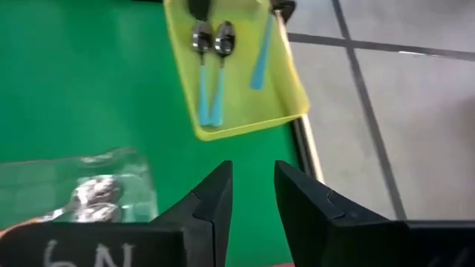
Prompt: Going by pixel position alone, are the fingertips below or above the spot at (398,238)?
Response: above

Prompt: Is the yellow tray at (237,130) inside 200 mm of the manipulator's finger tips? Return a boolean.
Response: false

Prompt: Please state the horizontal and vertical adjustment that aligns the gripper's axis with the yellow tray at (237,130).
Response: left by 8 mm and down by 70 mm

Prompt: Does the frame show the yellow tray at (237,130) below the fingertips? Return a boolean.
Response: false

